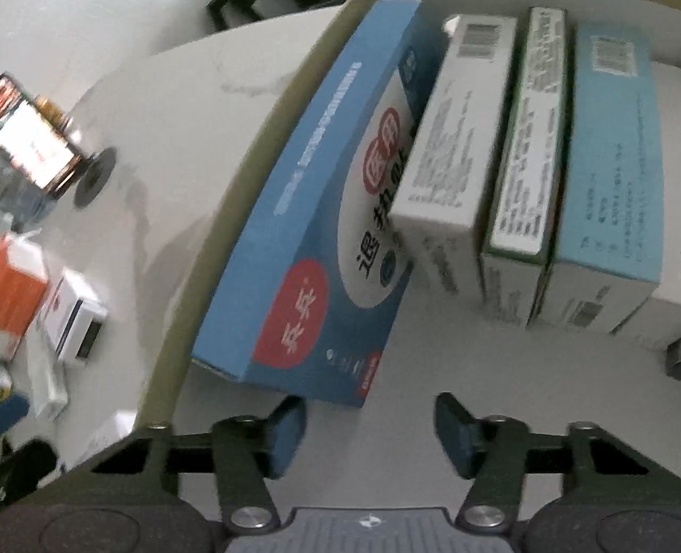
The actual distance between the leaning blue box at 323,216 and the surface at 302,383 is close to 5.7 cm.
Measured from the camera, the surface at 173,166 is 34.5 cm away.
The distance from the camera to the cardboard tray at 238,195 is 13.0 cm.
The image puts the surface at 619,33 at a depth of 12.8 cm.
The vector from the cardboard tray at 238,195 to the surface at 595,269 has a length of 11.9 cm.
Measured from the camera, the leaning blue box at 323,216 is 12.4 cm away.
